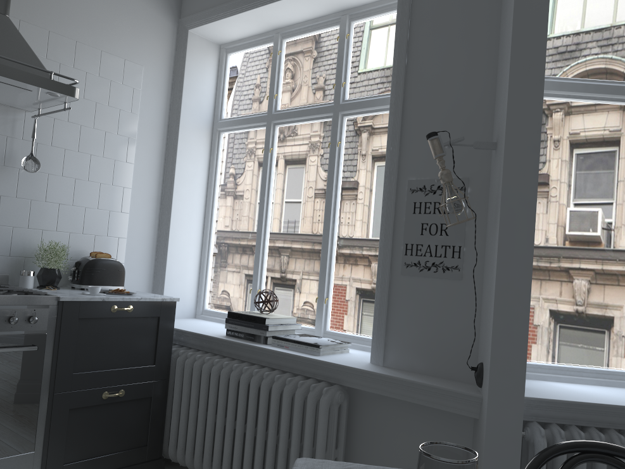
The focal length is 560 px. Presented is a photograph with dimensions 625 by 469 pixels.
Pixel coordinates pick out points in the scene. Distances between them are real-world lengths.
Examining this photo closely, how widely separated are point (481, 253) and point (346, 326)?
3.60ft

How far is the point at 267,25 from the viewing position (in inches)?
149

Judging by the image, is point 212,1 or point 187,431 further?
point 212,1

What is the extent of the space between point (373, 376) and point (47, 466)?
1661 mm

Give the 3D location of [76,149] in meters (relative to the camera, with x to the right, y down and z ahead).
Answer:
(-1.45, -0.52, 3.45)

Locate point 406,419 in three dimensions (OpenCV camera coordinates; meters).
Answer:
(0.43, 0.86, 2.60)

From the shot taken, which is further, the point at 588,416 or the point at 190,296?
the point at 190,296

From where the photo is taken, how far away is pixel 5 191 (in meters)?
3.14

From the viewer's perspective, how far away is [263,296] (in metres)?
3.73

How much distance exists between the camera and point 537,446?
2207 mm

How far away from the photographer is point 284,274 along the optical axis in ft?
11.9

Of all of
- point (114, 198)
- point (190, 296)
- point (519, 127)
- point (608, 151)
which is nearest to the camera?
point (519, 127)

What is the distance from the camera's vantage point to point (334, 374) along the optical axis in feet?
8.91

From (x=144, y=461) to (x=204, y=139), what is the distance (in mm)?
2190

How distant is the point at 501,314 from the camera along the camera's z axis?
2106 mm

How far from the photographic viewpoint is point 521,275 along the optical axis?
210 cm

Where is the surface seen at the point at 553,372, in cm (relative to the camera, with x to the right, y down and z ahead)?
(115, 66, 268)

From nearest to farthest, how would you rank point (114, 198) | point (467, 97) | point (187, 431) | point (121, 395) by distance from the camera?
point (467, 97) → point (121, 395) → point (187, 431) → point (114, 198)

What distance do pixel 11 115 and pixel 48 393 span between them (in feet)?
5.09

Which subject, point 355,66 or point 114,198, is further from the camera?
point 114,198

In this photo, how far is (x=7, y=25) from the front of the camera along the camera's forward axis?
2798mm

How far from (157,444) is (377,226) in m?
1.78

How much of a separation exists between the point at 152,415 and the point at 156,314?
22.8 inches
